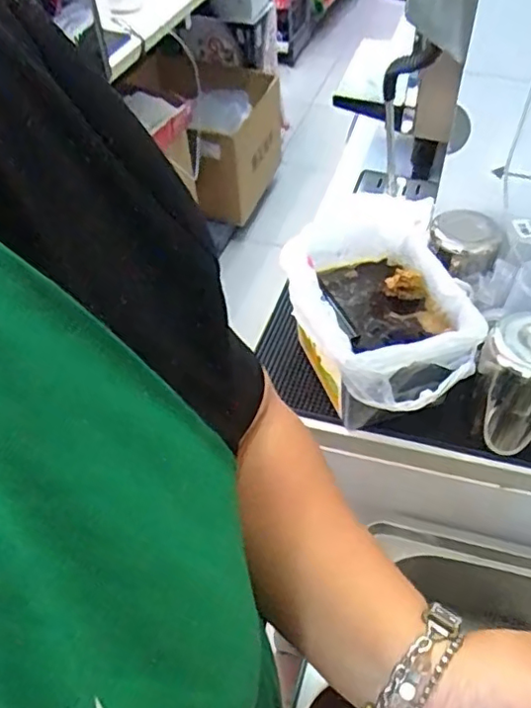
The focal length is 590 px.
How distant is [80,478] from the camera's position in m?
0.184

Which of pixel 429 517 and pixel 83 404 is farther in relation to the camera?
pixel 429 517

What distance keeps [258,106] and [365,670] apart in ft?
8.458

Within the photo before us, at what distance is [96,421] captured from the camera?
197mm

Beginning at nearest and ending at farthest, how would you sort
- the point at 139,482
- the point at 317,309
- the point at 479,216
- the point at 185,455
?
the point at 139,482 < the point at 185,455 < the point at 317,309 < the point at 479,216

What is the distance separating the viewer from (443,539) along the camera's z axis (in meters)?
0.666

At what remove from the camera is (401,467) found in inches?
25.52

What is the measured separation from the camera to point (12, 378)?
17.8cm

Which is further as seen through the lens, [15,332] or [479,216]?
[479,216]

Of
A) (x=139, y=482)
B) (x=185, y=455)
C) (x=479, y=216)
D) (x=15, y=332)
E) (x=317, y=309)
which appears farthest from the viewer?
(x=479, y=216)

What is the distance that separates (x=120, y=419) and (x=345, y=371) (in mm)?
368

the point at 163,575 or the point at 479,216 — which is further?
the point at 479,216

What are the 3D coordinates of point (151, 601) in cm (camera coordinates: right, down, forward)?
(-3.8, 8.3, 19.3)

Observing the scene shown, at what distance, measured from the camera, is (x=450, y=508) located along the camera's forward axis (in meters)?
0.659

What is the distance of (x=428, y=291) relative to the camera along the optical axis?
0.654m

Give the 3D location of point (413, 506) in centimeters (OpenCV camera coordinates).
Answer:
(17.7, 18.4, 67.3)

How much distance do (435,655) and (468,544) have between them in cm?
44.1

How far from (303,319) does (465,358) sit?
16.9 centimetres

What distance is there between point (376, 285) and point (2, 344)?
54.9cm

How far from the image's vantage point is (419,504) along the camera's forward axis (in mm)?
669

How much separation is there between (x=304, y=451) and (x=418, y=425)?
33.0 centimetres

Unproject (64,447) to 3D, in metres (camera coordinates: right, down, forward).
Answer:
(-0.059, 0.029, 0.183)

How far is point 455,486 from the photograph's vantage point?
643mm
